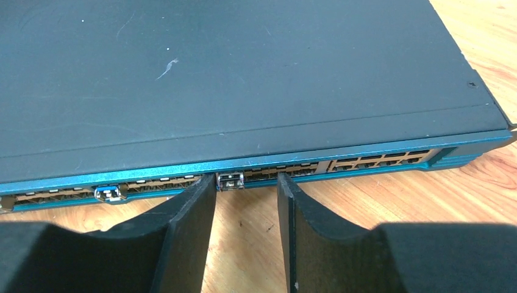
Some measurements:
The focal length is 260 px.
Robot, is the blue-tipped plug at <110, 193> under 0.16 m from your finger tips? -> yep
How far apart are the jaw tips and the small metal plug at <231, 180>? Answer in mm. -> 9
